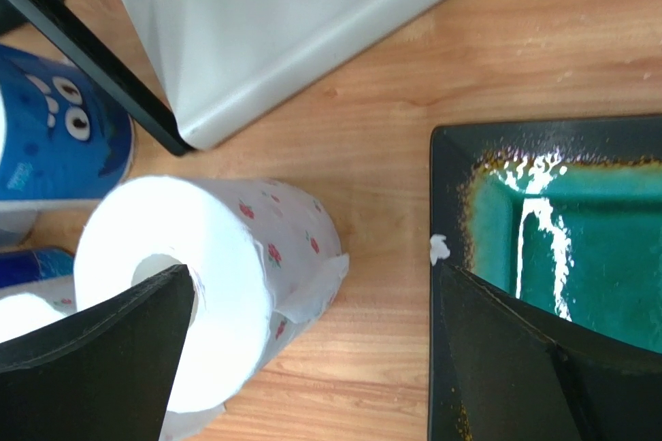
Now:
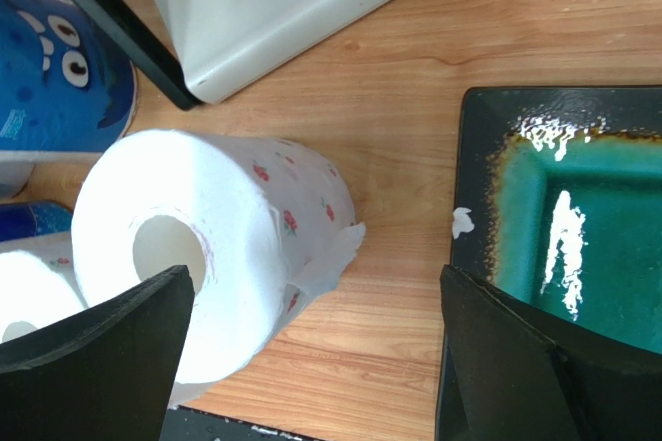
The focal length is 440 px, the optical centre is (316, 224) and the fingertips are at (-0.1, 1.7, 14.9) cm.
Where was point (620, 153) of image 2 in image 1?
[577, 178]
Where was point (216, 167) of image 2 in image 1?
[206, 207]
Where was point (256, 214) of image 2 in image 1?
[242, 248]
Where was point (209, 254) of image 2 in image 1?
[200, 287]
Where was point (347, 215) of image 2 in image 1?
[332, 247]
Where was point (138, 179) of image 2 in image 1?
[133, 221]
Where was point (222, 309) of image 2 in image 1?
[213, 337]
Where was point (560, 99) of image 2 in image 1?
[519, 132]
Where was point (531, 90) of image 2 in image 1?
[491, 126]
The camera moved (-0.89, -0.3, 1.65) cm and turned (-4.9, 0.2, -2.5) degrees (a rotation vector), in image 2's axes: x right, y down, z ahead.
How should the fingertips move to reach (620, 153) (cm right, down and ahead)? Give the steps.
Match in image 1: (577, 178)
Lens distortion: small
With the camera's turn undone = (577, 178) rotated by (4.9, -0.2, 2.5) degrees = (581, 151)
Disparity in x = 581 − 620 = -39 px
Pixels from centre = 581 − 316 = 265 px
Depth = (focal length × move right − pixels from centre × move ahead) ÷ disparity = (440 × (-0.89) − 265 × 1.65) ÷ (-39) = (-391.6 − 437.25) ÷ (-39) = -828.85 ÷ (-39) = 21.3 cm
Right of the camera ≈ 14.9 cm
Down from the camera ≈ -3.5 cm
Offset = (right, down, depth) − fingertips = (14.9, -3.5, 21.3) − (-0.1, 1.7, 14.9) = (15.0, -5.2, 6.4) cm
If I closed now, would that point be between the fingertips? no
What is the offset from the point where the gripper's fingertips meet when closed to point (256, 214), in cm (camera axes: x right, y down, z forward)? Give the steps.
Match in image 1: (242, 248)
Lens distortion: small
With the camera's turn undone = (242, 248) rotated by (4.9, -0.2, 2.5) degrees = (240, 207)
Disparity in x = 240 − 256 = -16 px
Pixels from centre = 240 − 316 = -76 px
Depth = (focal length × move right − pixels from centre × move ahead) ÷ disparity = (440 × (-0.89) − (-76) × 1.65) ÷ (-16) = (-391.6 − (-125.4)) ÷ (-16) = -266.2 ÷ (-16) = 16.6 cm
Right of the camera = (x − centre x) × depth ÷ focal length = (256 − 316) × 16.6 ÷ 440 = -2.3 cm
Down from the camera = (y − centre y) × depth ÷ focal length = (214 − 224) × 16.6 ÷ 440 = -0.4 cm
Offset = (right, down, depth) − fingertips = (-2.3, -0.4, 16.6) − (-0.1, 1.7, 14.9) = (-2.2, -2.1, 1.7) cm
If I closed now, would that point be between the fingertips? no
